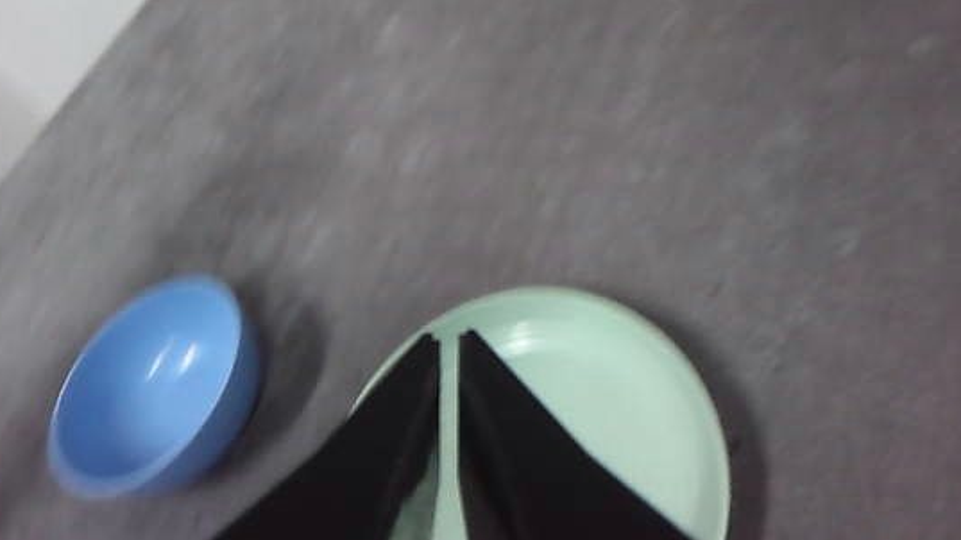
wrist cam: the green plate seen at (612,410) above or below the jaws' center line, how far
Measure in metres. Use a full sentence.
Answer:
According to the wrist camera, the green plate sits relative to the claw's center line at 0.184 m down.
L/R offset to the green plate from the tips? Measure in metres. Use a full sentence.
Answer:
The off-center distance of the green plate from the gripper centerline is 0.082 m to the right.
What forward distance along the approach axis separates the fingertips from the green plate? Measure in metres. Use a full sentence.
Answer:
Along the tool axis, the green plate sits beyond the tool tip by 0.223 m.
